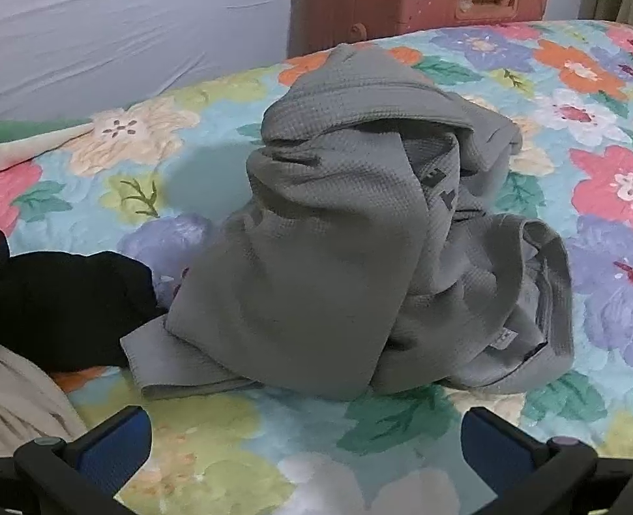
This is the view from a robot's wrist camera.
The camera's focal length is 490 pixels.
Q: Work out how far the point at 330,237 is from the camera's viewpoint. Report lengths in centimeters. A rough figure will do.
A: 27 cm
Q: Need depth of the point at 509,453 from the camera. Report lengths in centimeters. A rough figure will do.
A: 11 cm
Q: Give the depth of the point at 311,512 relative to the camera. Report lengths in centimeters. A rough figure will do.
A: 23 cm
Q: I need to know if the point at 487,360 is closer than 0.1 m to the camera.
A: No
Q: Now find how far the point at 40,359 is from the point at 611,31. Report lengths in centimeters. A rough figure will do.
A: 118 cm
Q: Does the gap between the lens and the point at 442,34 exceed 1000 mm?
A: No
